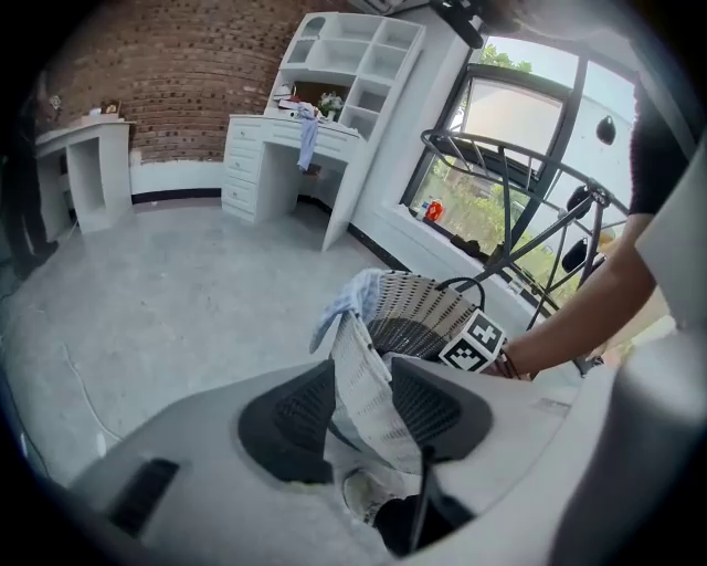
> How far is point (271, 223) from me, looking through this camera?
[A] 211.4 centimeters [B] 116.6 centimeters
B
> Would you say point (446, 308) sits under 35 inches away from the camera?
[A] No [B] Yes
B
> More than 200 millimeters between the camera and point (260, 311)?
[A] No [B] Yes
B
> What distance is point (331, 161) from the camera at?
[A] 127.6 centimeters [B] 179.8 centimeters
A
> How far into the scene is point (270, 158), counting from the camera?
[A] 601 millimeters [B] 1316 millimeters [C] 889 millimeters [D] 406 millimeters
C
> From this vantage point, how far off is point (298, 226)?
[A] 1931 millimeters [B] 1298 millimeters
B
